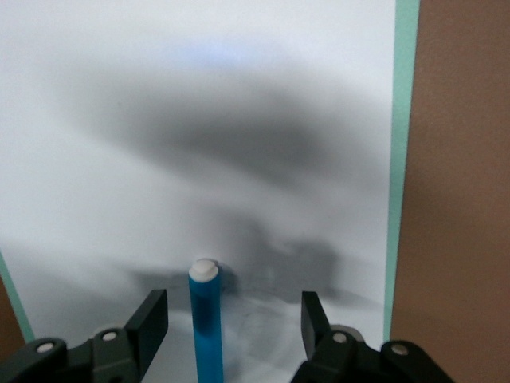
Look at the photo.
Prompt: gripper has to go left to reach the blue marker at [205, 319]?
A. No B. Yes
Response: B

